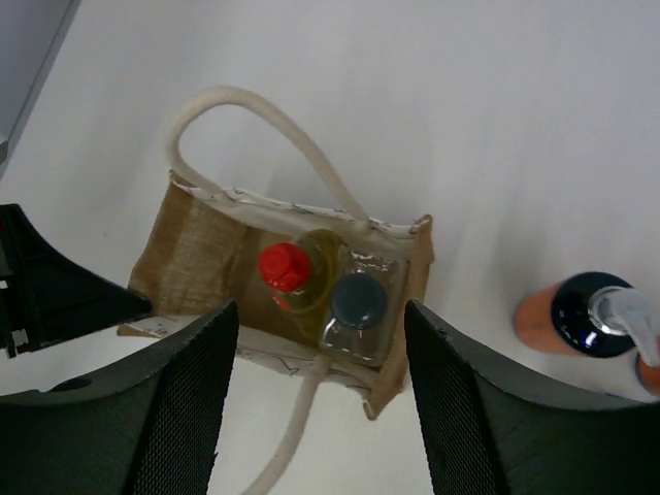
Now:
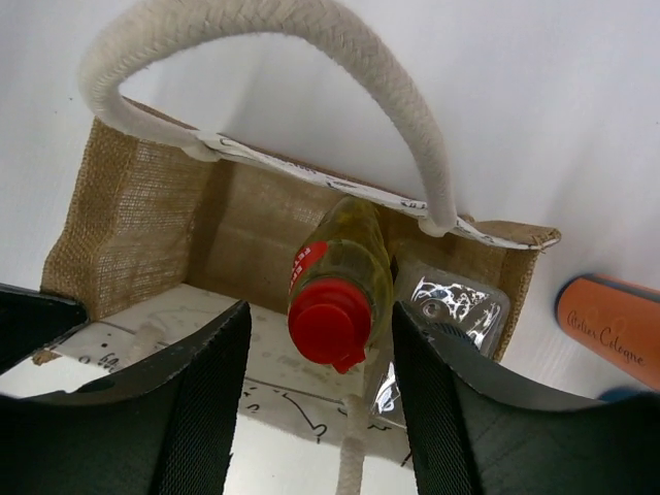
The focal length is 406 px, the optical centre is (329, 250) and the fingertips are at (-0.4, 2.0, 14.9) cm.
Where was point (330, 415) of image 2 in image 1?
[303, 364]
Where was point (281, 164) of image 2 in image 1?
[270, 205]
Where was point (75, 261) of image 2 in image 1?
[149, 274]
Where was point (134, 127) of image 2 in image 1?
[184, 172]
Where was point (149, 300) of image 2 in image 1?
[192, 316]
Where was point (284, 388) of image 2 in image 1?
[274, 354]
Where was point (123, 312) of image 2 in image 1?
[174, 316]
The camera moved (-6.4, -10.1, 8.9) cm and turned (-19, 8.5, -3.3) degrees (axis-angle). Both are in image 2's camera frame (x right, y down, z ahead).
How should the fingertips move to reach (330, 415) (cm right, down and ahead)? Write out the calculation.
Same point in image 1: (303, 364)
Lens distortion: small
Without the rotation = (303, 364) rotated by (19, -8.5, 3.3) degrees = (240, 224)
Parallax in y = 224 - 415 = -191 px
Pixels from centre = 224 - 250 = -26 px
Depth = (focal length * move down - pixels from centre * move ahead) / parallax = (406 * (-10.1) - (-26) * 8.9) / (-191) = (-4100.6 - (-231.4)) / (-191) = -3869.2 / (-191) = 20.3 cm
Right of the camera = (x - centre x) * depth / focal length = (330 - 329) * 20.3 / 406 = 0.1 cm
Down from the camera = (y - centre y) * depth / focal length = (415 - 250) * 20.3 / 406 = 8.2 cm
From the fingertips = (right, down, depth) - fingertips = (0.1, 8.2, 20.3) - (-0.4, 2.0, 14.9) = (0.5, 6.2, 5.4) cm
Would the fingertips close on that exact spot? no
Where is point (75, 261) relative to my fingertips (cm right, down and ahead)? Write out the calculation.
Same point in image 1: (149, 274)
Lens distortion: small
Without the rotation = (149, 274) rotated by (19, -8.5, 3.3) degrees = (64, 118)
Parallax in y = 118 - 261 = -143 px
Pixels from centre = 118 - 250 = -132 px
Depth = (focal length * move down - pixels from centre * move ahead) / parallax = (406 * (-10.1) - (-132) * 8.9) / (-143) = (-4100.6 - (-1174.8)) / (-143) = -2925.8 / (-143) = 20.5 cm
Right of the camera ~ -13.0 cm
Down from the camera ~ 0.5 cm
From the fingertips = (right, down, depth) - fingertips = (-13.0, 0.5, 20.5) - (-0.4, 2.0, 14.9) = (-12.6, -1.5, 5.6) cm
Would the fingertips close on that exact spot? no
